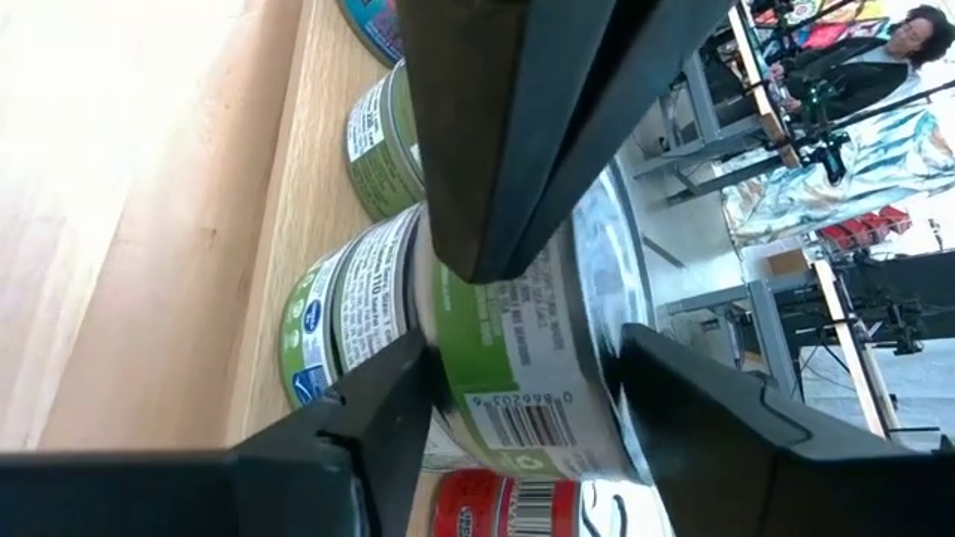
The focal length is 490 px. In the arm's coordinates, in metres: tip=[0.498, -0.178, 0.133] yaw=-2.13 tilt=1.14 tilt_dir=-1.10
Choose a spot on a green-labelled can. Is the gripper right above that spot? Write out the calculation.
Green-labelled can: pixel (515, 366)
Spot straight below the gripper: (520, 348)
Gap right in the image ≈ -0.012 m
Gap up in the image ≈ -0.009 m
Image right, in the arm's axes = (cos(yaw), sin(yaw)) = (cos(-2.13), sin(-2.13)) = (-0.531, -0.848)
Image up, in the arm's axes = (-sin(yaw), cos(yaw)) = (0.848, -0.531)
Move = gap right × image right + gap up × image up = -0.012 × (-0.531, -0.848) + (-0.009) × (0.848, -0.531) = (-0.001, 0.015) m
Target = tip + move = (0.498, -0.178) + (-0.001, 0.015) = (0.497, -0.163) m
Distance to move = √((-0.001)² + 0.015²) = 0.015 m
Lined up (within 0.02 m)? 0.015 < 0.02, so yes
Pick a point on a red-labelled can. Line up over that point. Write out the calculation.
Red-labelled can: pixel (508, 500)
Spot straight below the gripper: (520, 348)
Gap right in the image ≈ 0.052 m, ignoring height (the point only appears left of the landing spot because of the viewpoint)
Gap up in the image ≈ -0.025 m
Image right, in the arm's axes = (cos(yaw), sin(yaw)) = (cos(-2.13), sin(-2.13)) = (-0.531, -0.848)
Image up, in the arm's axes = (-sin(yaw), cos(yaw)) = (0.848, -0.531)
Move = gap right × image right + gap up × image up = 0.052 × (-0.531, -0.848) + (-0.025) × (0.848, -0.531) = (-0.049, -0.031) m
Target = tip + move = (0.498, -0.178) + (-0.049, -0.031) = (0.449, -0.209) m
Distance to move = √((-0.049)² + (-0.031)²) = 0.058 m
Already lined up (within 0.02 m)? 0.058 ≥ 0.02, so no
